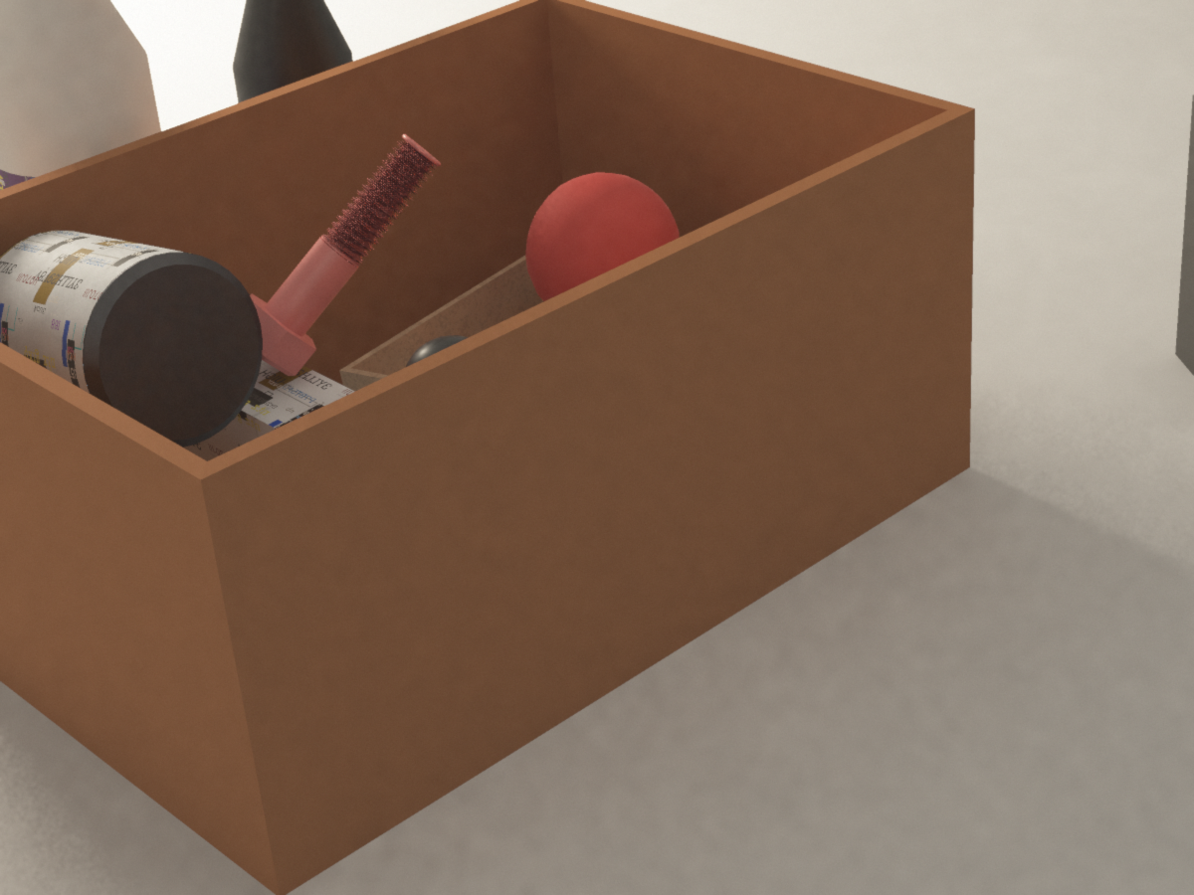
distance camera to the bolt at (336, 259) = 87.1 centimetres
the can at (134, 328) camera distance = 80.5 centimetres
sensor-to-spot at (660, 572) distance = 85.0 centimetres
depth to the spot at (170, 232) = 94.8 centimetres
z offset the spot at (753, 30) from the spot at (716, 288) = 67.3 centimetres
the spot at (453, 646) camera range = 78.2 centimetres
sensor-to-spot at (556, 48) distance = 106.4 centimetres
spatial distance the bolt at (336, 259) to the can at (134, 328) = 9.9 centimetres
